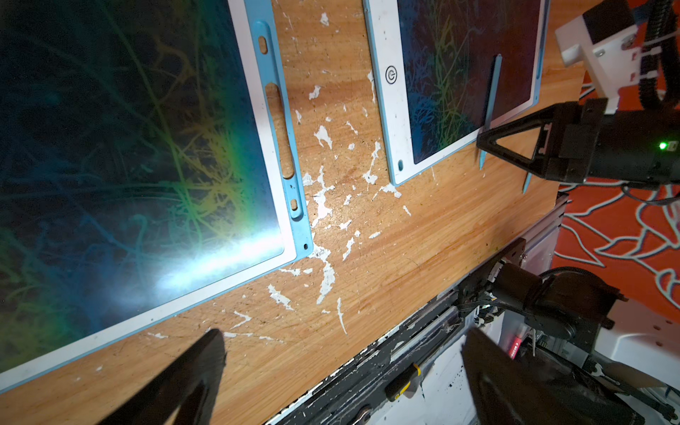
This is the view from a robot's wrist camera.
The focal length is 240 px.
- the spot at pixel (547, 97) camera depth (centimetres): 36.6
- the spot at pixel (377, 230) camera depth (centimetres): 24.5
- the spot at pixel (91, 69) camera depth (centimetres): 11.1
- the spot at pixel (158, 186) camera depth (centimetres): 13.6
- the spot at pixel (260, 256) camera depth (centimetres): 18.0
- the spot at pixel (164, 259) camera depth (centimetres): 14.7
